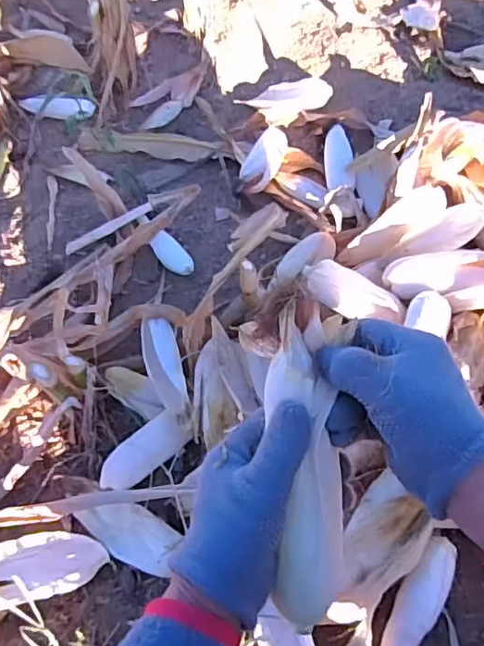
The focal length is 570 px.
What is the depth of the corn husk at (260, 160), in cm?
113.8
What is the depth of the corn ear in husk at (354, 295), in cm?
86.2
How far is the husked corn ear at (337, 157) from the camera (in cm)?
112.6
